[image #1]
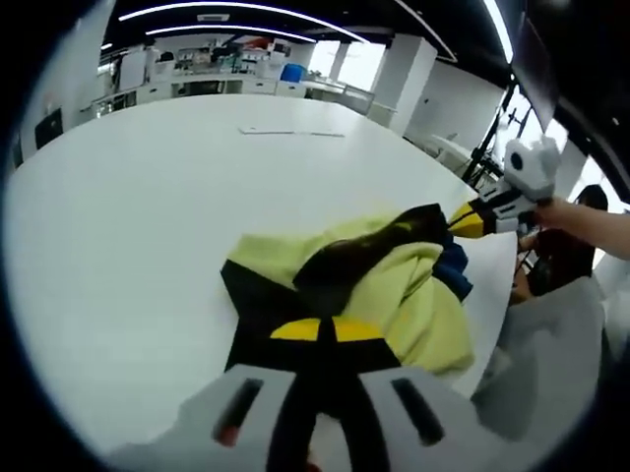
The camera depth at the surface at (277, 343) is 3.3 inches.
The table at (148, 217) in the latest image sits 7.0 inches from the camera.
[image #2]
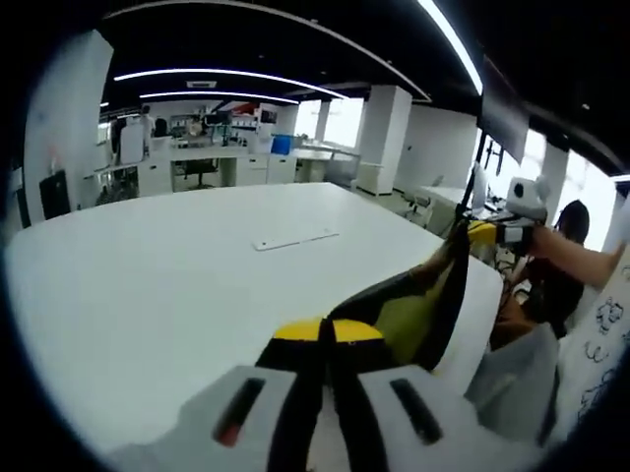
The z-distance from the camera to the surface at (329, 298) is 17.1 inches.
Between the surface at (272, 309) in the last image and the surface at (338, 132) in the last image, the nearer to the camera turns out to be the surface at (272, 309) in the last image.
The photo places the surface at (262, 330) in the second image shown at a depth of 12.8 inches.
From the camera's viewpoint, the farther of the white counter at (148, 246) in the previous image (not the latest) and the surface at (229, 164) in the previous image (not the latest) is the surface at (229, 164) in the previous image (not the latest).
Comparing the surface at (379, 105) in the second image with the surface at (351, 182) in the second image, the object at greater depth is the surface at (379, 105) in the second image.
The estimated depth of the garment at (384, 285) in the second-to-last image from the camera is 6.1 inches.
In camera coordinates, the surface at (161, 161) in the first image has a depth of 10.2 inches.
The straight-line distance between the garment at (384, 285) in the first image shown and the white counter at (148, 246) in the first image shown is 9.0 inches.
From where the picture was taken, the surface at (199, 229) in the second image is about 23.1 inches away.
